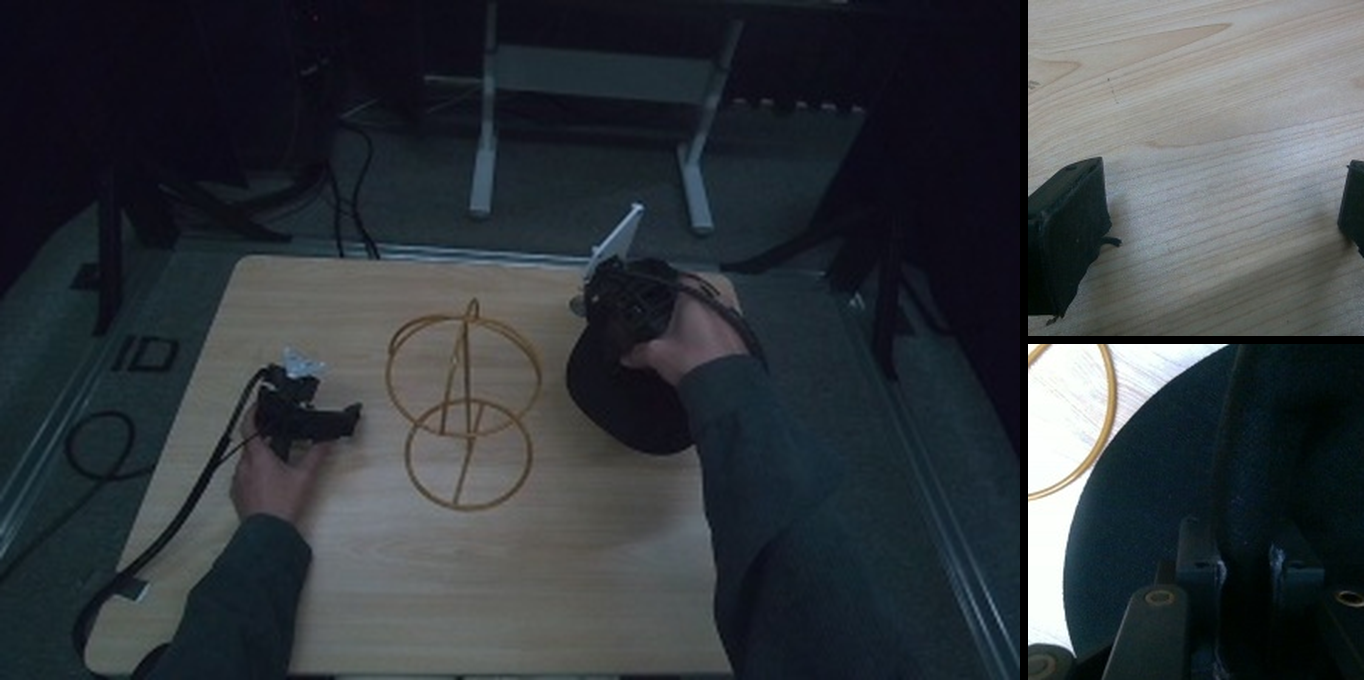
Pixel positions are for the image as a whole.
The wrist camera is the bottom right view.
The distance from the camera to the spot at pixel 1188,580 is 0.081 m.
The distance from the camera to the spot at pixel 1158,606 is 0.072 m.
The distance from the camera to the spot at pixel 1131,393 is 0.263 m.
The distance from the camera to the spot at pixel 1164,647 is 0.061 m.
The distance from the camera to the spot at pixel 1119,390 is 0.263 m.
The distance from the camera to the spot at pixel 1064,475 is 0.268 m.
